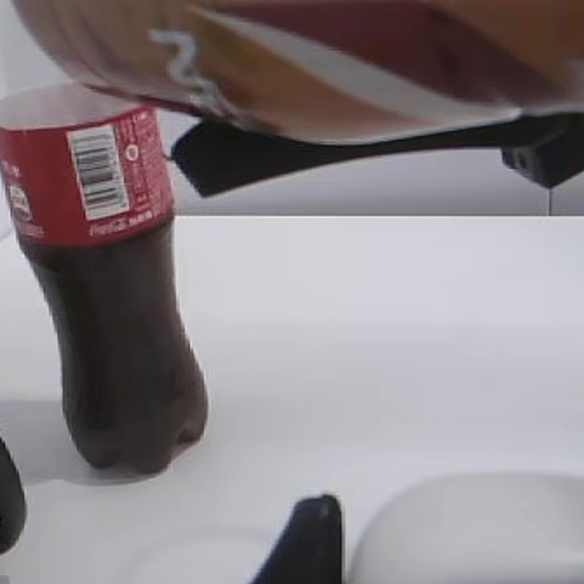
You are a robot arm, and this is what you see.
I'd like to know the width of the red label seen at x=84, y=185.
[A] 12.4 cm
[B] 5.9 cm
B
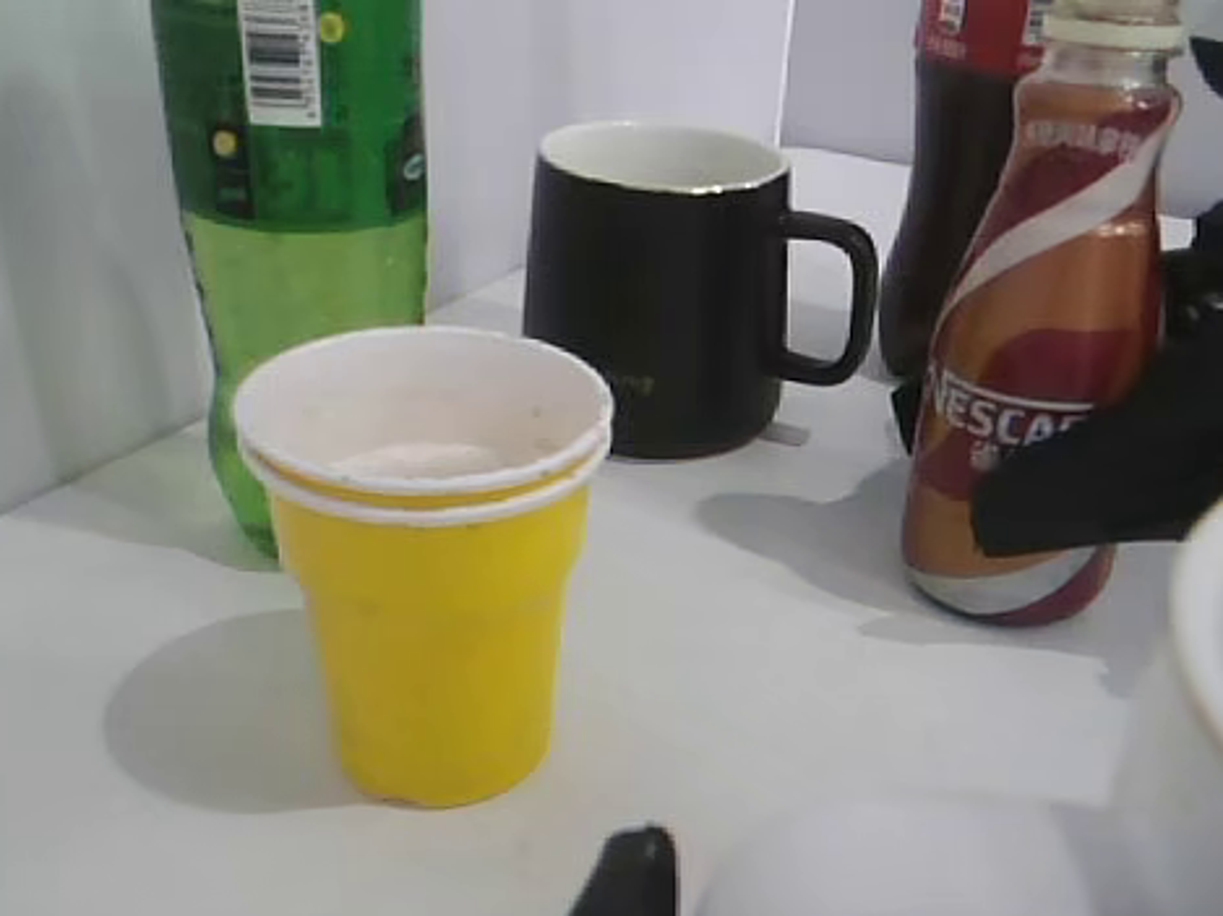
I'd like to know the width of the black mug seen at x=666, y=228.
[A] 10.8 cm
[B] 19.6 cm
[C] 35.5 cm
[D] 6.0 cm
A
